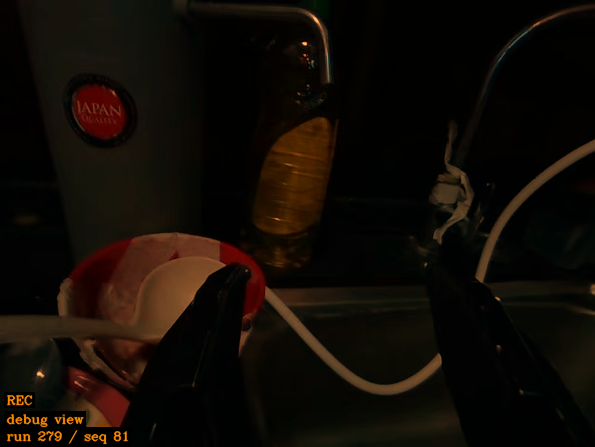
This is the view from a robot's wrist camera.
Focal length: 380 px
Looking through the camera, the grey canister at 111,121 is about 26.8 cm away.
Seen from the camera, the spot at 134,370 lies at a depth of 23.7 cm.
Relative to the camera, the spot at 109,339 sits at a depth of 23.6 cm.
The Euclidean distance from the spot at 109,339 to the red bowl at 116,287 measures 5.5 cm.
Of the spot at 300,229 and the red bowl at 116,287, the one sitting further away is the spot at 300,229.
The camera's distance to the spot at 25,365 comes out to 21.2 cm.
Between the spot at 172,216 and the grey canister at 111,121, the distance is 9.6 cm.
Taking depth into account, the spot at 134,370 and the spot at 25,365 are 5.8 cm apart.
